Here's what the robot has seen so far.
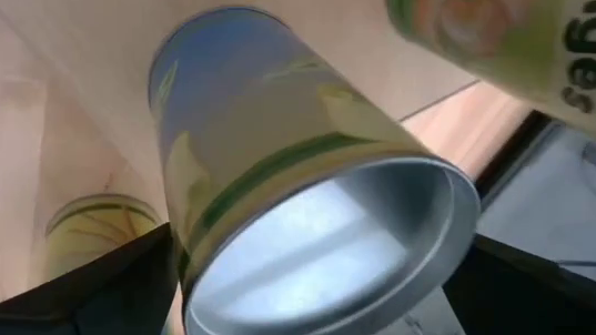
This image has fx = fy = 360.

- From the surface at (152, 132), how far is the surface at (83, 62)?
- approx. 3.6 cm
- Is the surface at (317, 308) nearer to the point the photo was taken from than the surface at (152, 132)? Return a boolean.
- true
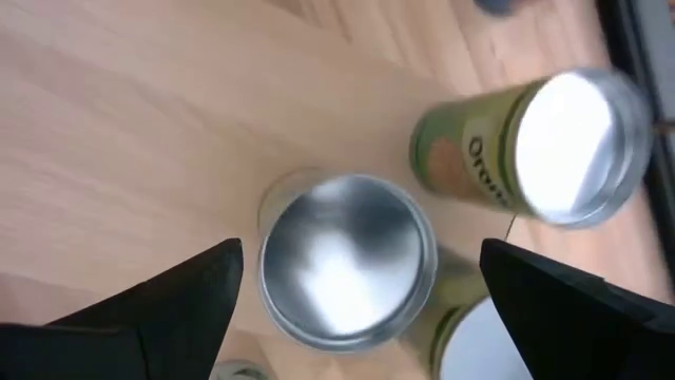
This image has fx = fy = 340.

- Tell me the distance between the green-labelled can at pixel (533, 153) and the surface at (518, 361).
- approx. 8.9 cm
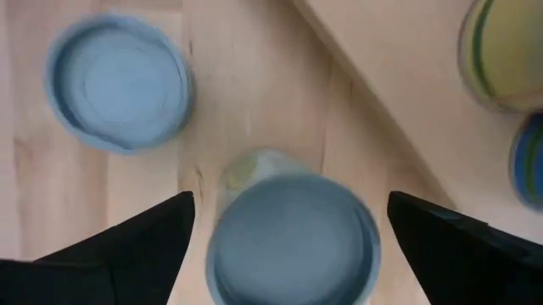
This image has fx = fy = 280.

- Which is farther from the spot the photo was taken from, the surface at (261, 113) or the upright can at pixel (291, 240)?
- the surface at (261, 113)
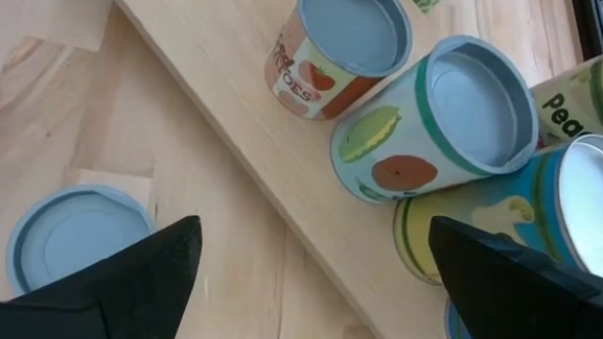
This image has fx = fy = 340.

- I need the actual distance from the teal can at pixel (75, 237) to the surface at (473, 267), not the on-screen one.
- approx. 17.3 cm
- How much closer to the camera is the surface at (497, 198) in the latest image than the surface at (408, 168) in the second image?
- 8.2 cm
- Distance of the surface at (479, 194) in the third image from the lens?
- approx. 14.6 cm
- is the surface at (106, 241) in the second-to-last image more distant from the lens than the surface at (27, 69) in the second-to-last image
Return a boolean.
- false
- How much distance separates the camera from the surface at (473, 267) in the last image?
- approx. 8.7 cm
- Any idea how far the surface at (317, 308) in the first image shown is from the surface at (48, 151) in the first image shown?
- approx. 16.2 cm
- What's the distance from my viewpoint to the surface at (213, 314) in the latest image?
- approx. 20.2 cm
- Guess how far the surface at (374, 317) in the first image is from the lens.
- approx. 10.1 cm
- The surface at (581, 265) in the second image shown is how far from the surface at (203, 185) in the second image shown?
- approx. 34.9 cm
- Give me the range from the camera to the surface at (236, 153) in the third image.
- approx. 17.1 cm
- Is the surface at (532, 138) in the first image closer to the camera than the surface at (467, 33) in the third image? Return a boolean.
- false
